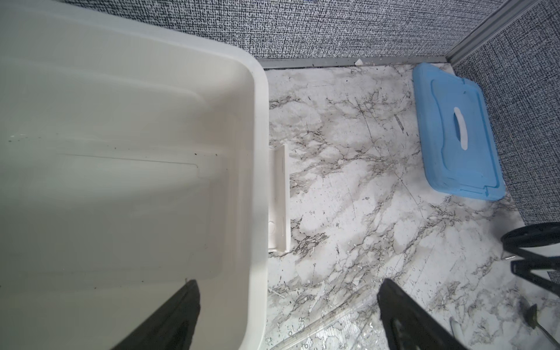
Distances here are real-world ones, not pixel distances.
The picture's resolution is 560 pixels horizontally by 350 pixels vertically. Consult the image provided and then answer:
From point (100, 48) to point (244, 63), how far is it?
11.5 centimetres

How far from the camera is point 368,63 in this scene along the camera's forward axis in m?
0.491

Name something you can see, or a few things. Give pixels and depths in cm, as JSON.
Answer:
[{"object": "white bin", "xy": [260, 121], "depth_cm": 16.5}, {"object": "blue lid", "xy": [457, 133], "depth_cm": 49.3}]

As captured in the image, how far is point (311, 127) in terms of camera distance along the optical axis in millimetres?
386

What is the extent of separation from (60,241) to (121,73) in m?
0.212

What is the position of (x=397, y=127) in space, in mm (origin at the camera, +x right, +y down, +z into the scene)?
(253, -112, 455)

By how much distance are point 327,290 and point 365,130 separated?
30.7cm

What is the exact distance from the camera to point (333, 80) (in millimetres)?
433

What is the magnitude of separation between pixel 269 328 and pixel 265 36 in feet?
1.538

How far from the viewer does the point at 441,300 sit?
378 millimetres

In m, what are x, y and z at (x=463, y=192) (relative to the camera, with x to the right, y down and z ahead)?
(0.403, 0.026, 0.450)

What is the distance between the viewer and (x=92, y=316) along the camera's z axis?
23.0cm

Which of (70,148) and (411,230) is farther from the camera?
(411,230)

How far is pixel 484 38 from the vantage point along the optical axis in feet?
1.811

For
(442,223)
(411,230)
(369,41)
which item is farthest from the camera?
(369,41)

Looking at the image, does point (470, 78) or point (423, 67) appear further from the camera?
point (470, 78)

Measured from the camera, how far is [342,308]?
0.319 m

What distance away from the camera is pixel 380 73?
0.484 meters
